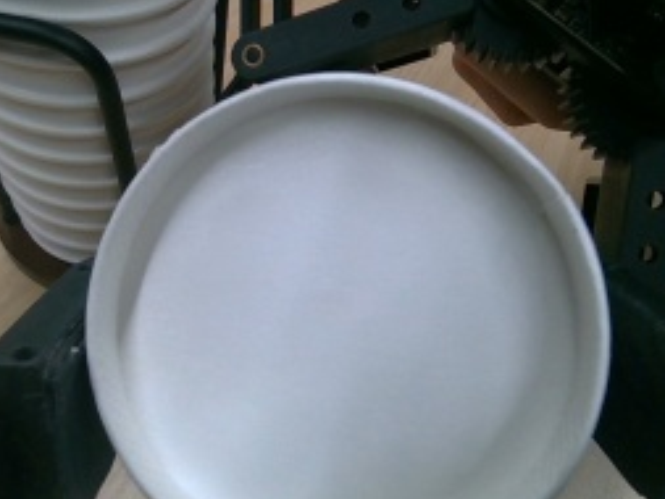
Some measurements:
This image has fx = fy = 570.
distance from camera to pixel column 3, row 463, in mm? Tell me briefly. Depth: 65 mm.
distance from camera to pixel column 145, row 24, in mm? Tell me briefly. Depth: 153 mm.
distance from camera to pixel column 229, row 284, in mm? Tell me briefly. Depth: 77 mm.
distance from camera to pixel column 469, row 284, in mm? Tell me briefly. Depth: 77 mm.
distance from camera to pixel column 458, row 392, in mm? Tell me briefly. Depth: 76 mm.
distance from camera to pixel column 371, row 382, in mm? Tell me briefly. Depth: 77 mm.
